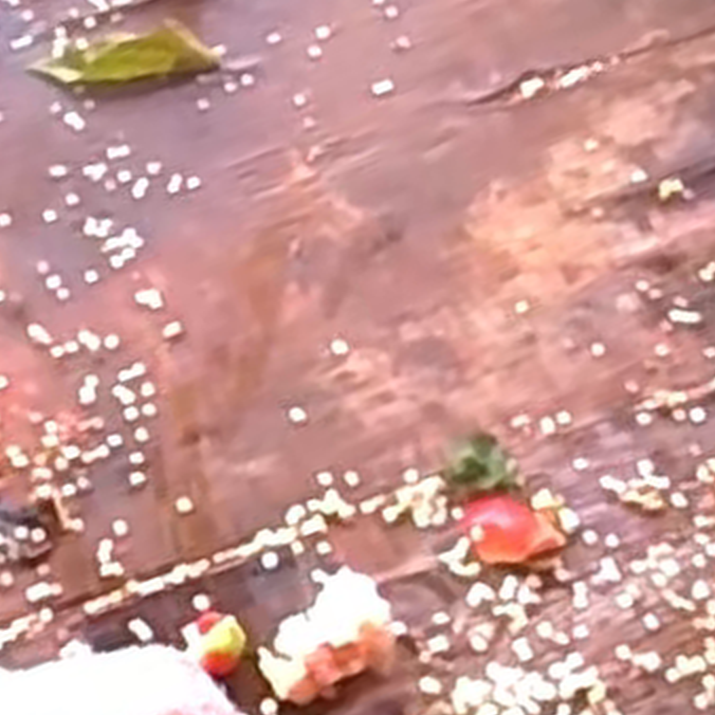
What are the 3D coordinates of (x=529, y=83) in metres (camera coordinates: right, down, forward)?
(0.071, -0.113, 0.627)

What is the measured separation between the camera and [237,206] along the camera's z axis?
579mm

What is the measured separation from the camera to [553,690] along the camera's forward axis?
0.510 m

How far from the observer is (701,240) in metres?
0.601

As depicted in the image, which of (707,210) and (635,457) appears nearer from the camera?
(635,457)

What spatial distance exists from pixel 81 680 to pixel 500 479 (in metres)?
0.245

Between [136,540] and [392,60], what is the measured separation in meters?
0.231

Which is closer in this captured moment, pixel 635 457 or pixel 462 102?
pixel 635 457

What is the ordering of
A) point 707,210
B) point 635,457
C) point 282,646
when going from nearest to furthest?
1. point 282,646
2. point 635,457
3. point 707,210

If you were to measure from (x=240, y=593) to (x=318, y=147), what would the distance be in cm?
18.4

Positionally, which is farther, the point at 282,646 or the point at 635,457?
the point at 635,457

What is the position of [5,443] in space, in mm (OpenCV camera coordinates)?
(-120, 30, 517)

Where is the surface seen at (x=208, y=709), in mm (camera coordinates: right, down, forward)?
(-30, 70, 314)

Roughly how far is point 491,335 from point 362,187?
7.7 centimetres

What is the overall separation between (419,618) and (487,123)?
20.8 centimetres

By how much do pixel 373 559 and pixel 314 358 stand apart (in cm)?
7.6

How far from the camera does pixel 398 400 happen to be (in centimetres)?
54.9

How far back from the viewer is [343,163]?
595 mm

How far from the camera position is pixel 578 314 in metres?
0.579

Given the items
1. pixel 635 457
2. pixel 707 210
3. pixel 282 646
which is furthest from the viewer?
pixel 707 210

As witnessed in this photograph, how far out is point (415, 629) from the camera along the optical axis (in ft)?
1.679

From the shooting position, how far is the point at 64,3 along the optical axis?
61.2cm

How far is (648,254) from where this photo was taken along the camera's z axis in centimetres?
59.5
